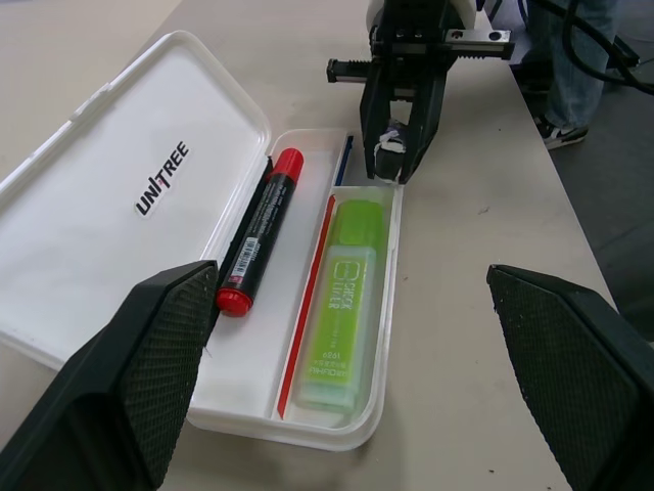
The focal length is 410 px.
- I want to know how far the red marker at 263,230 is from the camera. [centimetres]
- 21.8 centimetres
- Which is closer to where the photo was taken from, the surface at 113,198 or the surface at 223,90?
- the surface at 113,198
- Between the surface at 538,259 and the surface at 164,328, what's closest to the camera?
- the surface at 164,328
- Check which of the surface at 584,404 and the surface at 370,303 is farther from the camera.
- the surface at 370,303
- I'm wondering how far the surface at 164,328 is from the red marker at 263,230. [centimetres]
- 14.9 centimetres
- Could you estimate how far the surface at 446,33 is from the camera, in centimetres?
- 21.9 centimetres
